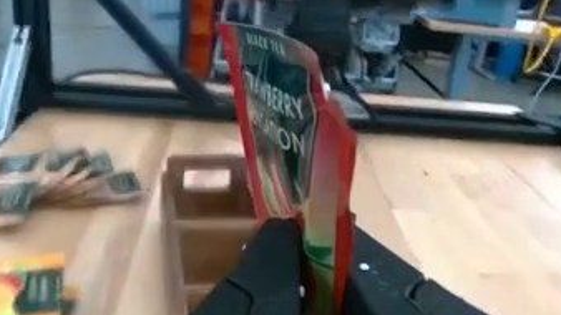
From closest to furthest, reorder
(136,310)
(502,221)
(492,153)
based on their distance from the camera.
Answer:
1. (136,310)
2. (502,221)
3. (492,153)

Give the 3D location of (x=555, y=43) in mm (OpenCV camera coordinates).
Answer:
(1117, -465, 2233)

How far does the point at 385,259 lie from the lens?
84 millimetres

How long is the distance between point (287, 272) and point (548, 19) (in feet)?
9.014

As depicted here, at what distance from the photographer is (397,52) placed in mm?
2299

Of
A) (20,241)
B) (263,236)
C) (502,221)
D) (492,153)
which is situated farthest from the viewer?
(492,153)

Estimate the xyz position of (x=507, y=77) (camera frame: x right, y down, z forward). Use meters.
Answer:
(1.682, -0.603, 4.081)

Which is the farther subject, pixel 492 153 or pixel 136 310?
pixel 492 153

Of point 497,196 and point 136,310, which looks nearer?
point 136,310

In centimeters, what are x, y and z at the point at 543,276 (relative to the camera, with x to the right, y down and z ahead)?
(22.0, 9.9, 46.5)

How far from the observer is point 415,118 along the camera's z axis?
2.554 feet

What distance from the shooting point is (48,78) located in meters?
0.685

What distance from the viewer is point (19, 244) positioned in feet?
1.386

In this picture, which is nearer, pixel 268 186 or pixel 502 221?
pixel 268 186

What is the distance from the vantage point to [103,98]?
70.5cm

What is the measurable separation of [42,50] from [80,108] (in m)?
0.088

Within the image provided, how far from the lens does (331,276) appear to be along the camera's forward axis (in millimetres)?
85

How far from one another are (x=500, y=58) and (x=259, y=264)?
177.90 inches

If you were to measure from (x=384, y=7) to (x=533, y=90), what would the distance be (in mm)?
3931

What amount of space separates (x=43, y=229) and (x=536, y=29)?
2.256 m

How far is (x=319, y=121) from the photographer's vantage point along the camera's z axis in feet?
0.311

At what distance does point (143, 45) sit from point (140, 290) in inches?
15.05

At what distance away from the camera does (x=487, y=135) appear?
759 mm
